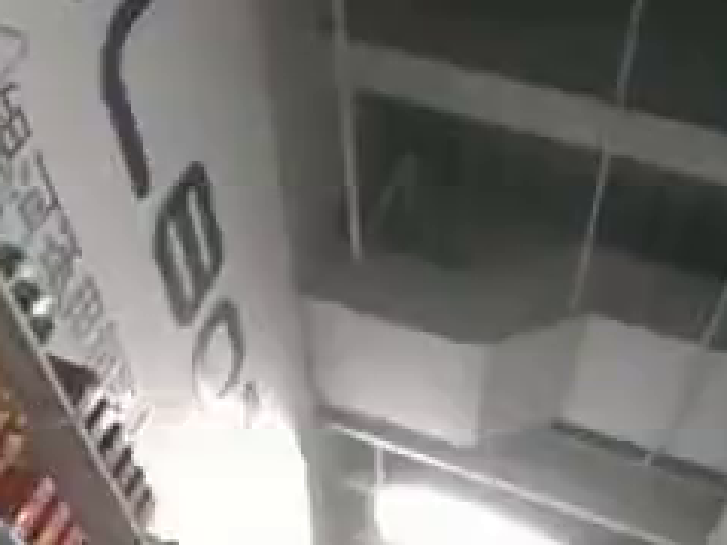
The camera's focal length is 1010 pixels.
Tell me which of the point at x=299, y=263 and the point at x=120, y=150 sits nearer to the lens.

point at x=120, y=150

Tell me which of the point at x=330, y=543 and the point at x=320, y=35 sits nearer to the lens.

point at x=320, y=35

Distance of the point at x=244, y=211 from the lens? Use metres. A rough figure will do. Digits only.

4.2

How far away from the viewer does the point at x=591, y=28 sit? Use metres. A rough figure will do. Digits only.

4.3

